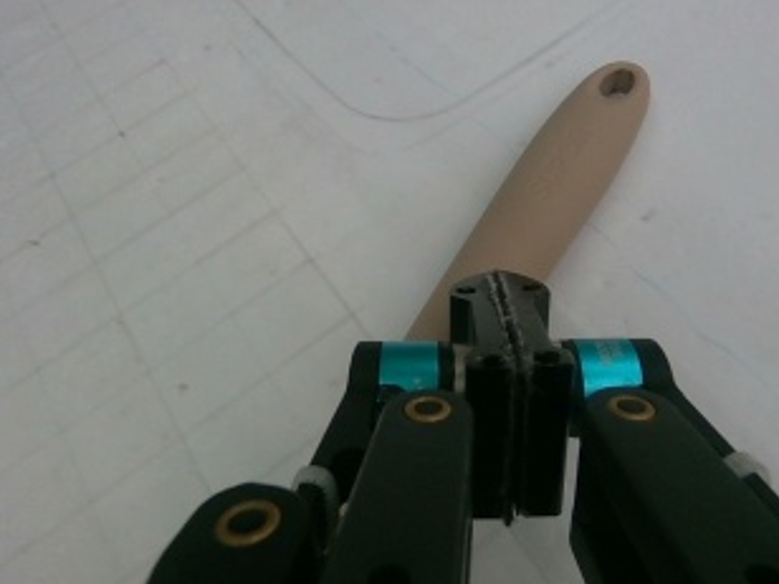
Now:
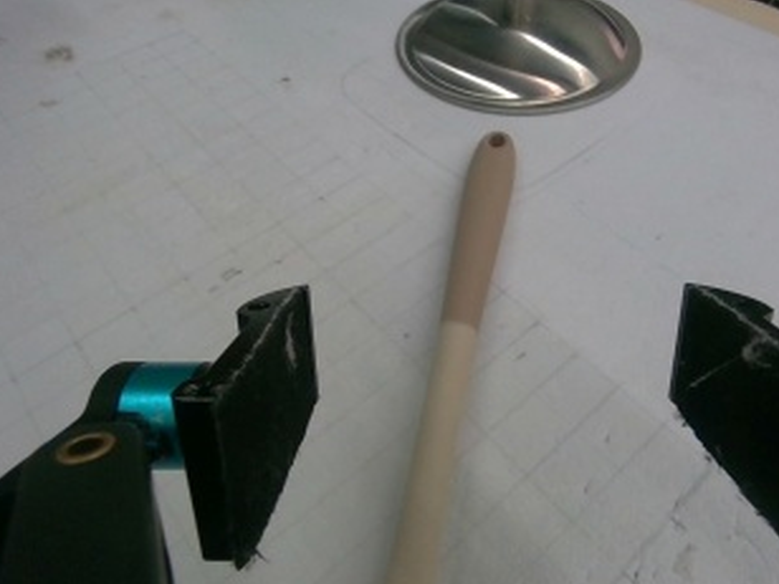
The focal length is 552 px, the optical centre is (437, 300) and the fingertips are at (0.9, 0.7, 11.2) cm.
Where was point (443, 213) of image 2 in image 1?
[292, 163]
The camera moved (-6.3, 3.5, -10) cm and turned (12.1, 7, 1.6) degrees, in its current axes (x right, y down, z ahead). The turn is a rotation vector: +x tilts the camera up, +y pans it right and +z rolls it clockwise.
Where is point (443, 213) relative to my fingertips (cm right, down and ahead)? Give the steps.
Match in image 1: (292, 163)
Lens distortion: small
Without the rotation = (292, 163) rotated by (-12.1, -7, -1.6) degrees = (220, 284)
Disparity in x = 220 - 443 = -223 px
Pixels from centre = 220 - 437 = -217 px
Depth = (focal length * move right - pixels from centre * move ahead) / disparity = (552 * (-6.3) - (-217) * (-10)) / (-223) = (-3477.6 - 2170) / (-223) = -5647.6 / (-223) = 25.3 cm
Right of the camera = (x - centre x) * depth / focal length = (443 - 437) * 25.3 / 552 = 0.3 cm
Down from the camera = (y - centre y) * depth / focal length = (213 - 300) * 25.3 / 552 = -4.0 cm
Offset = (right, down, depth) - fingertips = (0.3, -4.0, 25.3) - (0.9, 0.7, 11.2) = (-0.6, -4.7, 14.1) cm
If I closed now, would that point be between the fingertips? no
